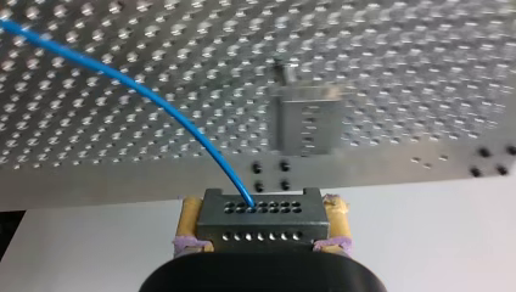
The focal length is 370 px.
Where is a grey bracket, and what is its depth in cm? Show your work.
Pixel: (280, 225)
Edge pixels: (198, 220), (326, 220)
Span in pixels = 326 - 198 = 128 px
Physical span ≈ 3.8 cm
Depth = focal length · physical span / span in pixels = 370 · 3.8 / 128 = 11.0 cm
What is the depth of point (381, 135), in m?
0.359
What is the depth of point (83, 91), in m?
0.313
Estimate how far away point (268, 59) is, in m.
0.298
